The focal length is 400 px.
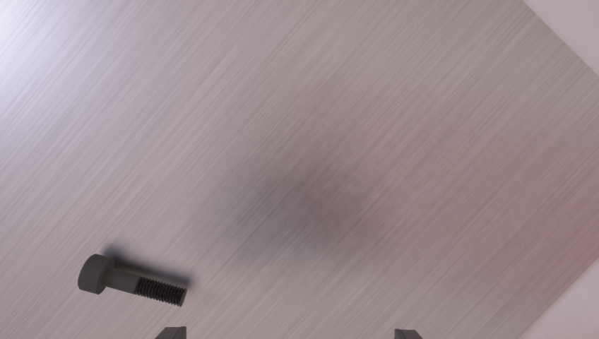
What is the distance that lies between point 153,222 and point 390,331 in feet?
0.382

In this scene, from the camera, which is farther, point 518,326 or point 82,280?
point 518,326

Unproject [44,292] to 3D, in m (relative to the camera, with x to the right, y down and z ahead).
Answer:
(-0.112, 0.054, 0.176)

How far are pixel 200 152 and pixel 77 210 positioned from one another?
59 mm

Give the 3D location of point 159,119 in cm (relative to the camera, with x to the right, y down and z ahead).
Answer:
(-5.9, -2.1, 16.9)

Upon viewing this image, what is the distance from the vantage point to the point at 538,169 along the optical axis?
6.89 inches

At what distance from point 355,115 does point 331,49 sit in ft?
0.096

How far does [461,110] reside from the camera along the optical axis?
17.1 cm

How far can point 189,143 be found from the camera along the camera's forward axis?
0.170m

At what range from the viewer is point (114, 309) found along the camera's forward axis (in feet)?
0.584

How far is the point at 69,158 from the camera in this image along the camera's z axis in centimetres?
17.0

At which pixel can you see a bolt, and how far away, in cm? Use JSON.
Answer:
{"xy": [113, 277], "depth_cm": 16.5}

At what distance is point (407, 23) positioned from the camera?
0.166 metres

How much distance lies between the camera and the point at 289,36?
16.6 cm

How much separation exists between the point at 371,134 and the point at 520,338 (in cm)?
11.9

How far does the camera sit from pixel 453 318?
0.182m
